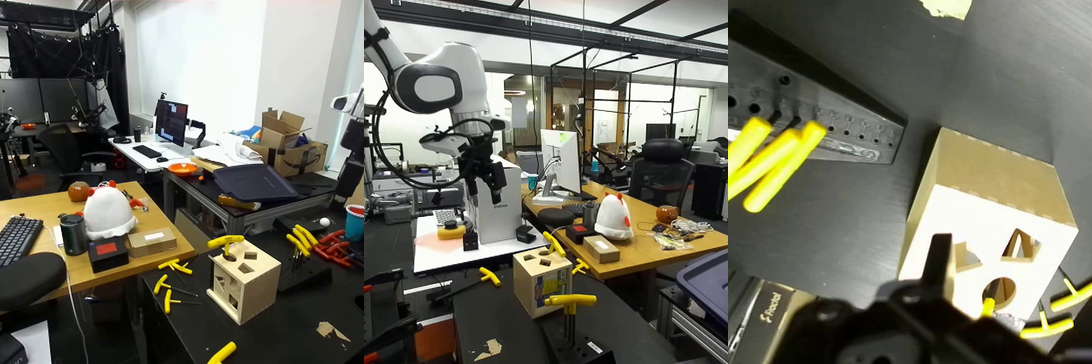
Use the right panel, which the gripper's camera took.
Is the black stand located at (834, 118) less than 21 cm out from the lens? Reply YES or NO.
NO
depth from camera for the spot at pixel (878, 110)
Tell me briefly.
Looks like 51.7 cm.
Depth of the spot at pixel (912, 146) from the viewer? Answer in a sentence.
The camera is 54.7 cm from the spot at pixel (912, 146).
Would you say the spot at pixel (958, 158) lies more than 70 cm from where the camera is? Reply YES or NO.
NO
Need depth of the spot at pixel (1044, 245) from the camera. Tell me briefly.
Roughly 42.9 cm from the viewpoint.
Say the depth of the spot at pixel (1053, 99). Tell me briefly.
About 50.3 cm.
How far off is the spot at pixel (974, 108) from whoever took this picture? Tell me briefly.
About 51.8 cm.
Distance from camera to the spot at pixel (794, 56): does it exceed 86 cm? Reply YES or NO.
NO
